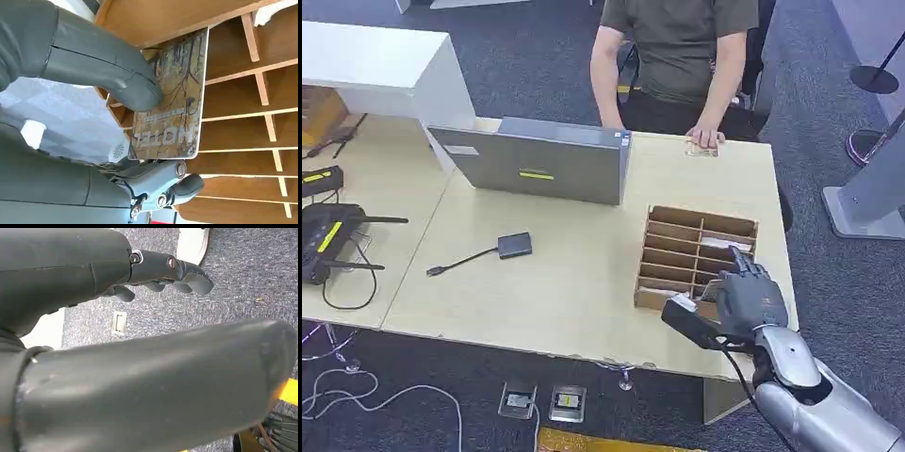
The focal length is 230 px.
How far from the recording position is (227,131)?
0.520ft

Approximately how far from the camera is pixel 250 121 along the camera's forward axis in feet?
0.498

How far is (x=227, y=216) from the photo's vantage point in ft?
0.739

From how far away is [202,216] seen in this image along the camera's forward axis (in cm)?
24.0

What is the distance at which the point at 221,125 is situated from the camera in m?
0.164
